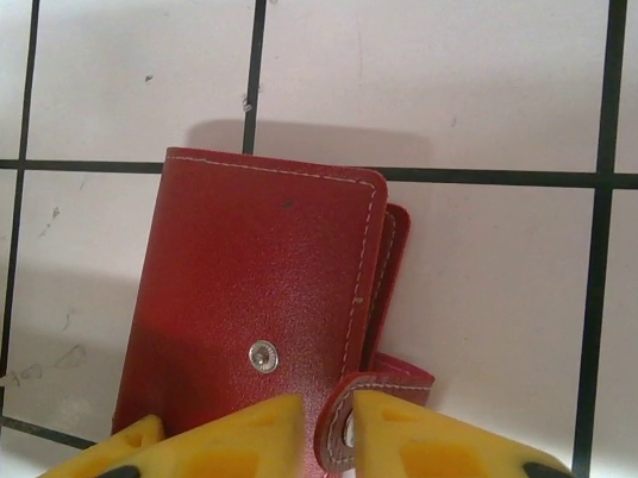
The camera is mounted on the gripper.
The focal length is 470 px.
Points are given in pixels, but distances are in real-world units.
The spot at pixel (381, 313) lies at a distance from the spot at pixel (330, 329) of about 1.7 cm.
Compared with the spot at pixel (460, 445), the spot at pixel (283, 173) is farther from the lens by 4.9 cm.
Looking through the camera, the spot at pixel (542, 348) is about 11.8 cm away.
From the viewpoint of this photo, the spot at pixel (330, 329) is 11.4 cm away.
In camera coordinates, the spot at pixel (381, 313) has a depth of 12.4 cm.
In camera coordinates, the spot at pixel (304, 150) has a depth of 14.3 cm.
